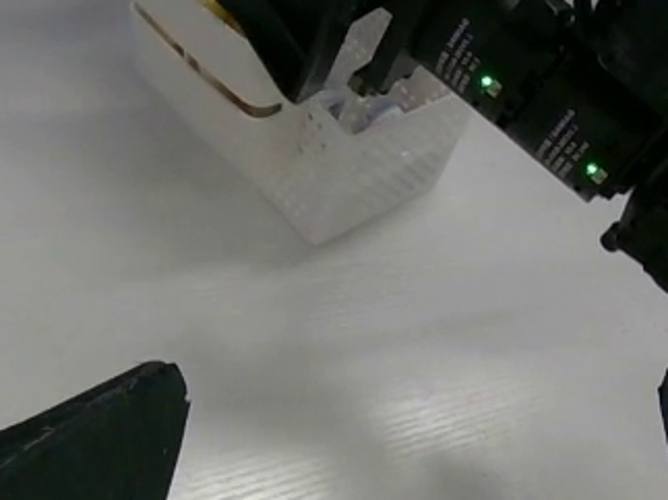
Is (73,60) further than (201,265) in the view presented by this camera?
Yes

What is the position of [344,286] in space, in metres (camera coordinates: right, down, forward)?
(0.007, 0.023, 0.508)

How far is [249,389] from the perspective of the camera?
451 mm

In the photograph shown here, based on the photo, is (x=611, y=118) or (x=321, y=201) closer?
(x=611, y=118)

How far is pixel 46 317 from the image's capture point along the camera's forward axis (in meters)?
0.452

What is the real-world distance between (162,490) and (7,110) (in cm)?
44.4

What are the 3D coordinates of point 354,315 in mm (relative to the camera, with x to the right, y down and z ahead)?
(14, 40, 497)

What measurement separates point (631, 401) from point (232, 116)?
0.303m

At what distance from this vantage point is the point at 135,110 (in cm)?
55.9

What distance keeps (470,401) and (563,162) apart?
192mm

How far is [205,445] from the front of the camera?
426 mm

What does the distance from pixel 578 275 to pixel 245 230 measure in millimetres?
233

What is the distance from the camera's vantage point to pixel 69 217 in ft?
1.624

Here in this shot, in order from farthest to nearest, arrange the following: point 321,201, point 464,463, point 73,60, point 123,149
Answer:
point 73,60 → point 123,149 → point 321,201 → point 464,463

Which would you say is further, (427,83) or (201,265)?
(427,83)

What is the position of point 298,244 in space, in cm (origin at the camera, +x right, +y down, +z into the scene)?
(-2.1, -0.3, 52.1)

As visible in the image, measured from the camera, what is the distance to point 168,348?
457mm

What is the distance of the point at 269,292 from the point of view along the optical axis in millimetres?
494

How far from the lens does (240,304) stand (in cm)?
48.5

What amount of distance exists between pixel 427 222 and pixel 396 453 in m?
0.176

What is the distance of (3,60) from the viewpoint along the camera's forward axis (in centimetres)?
56.0

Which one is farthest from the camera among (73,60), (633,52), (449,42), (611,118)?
(73,60)

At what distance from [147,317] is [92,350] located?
35 mm
